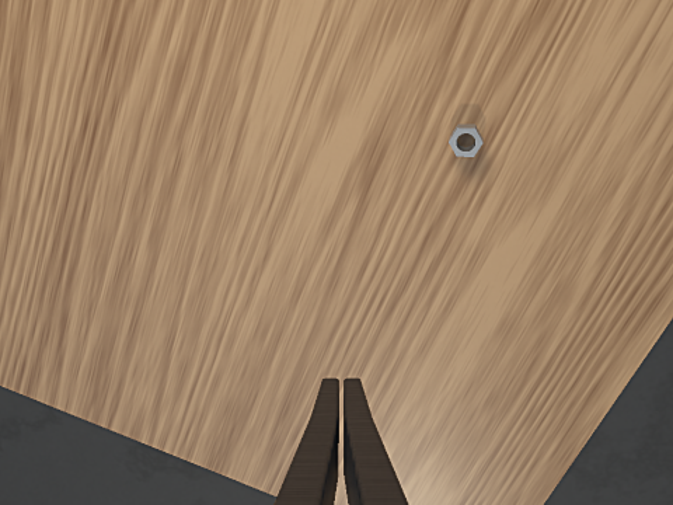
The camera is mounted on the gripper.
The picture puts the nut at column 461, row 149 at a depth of 40.9 cm.
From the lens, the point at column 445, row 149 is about 41.6 cm away.
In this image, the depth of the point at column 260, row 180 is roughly 44.4 cm.
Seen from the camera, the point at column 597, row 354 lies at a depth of 45.4 cm.
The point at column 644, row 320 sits 44.0 cm from the camera.
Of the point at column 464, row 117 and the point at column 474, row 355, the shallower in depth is the point at column 464, row 117.
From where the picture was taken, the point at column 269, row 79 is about 41.7 cm away.
